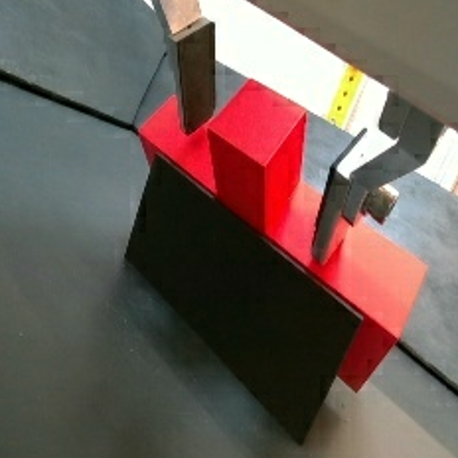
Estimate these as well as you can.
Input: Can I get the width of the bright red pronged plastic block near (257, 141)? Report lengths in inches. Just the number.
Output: 1.8
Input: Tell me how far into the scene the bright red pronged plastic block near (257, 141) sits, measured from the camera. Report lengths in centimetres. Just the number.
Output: 12.2
